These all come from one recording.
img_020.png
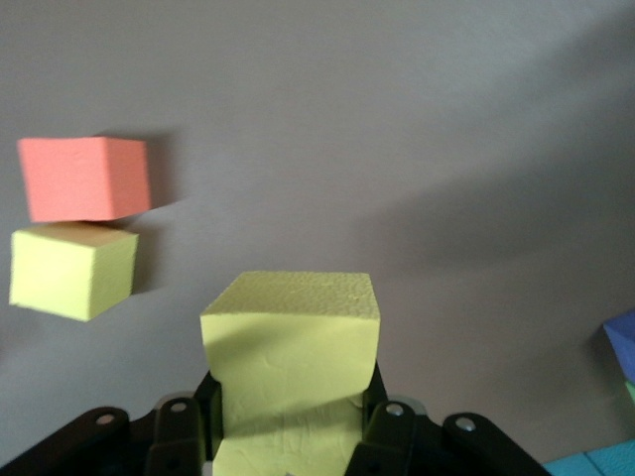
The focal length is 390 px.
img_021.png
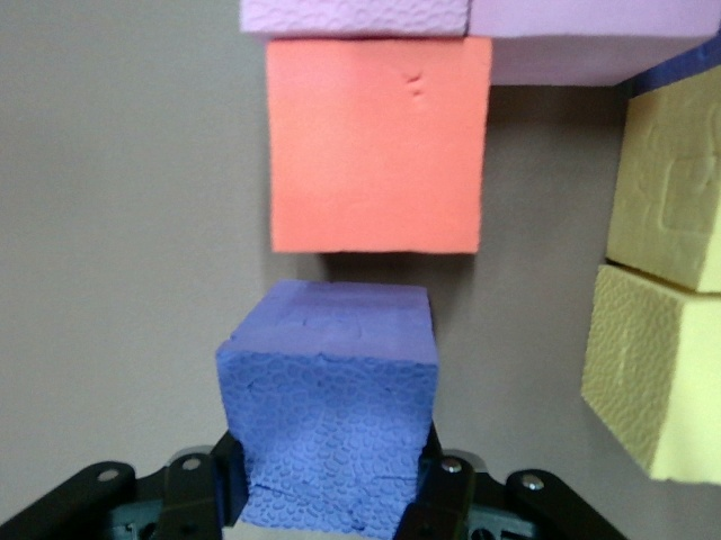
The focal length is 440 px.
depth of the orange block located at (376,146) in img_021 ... 122 mm
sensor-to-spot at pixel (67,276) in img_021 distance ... 202 mm
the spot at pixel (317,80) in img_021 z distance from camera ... 119 mm
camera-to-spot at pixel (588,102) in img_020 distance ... 297 mm
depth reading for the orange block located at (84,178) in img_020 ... 272 mm
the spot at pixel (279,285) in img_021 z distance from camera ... 175 mm
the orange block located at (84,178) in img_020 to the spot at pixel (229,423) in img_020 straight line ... 225 mm
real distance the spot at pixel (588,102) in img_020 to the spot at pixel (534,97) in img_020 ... 42 mm
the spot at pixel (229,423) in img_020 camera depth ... 130 mm
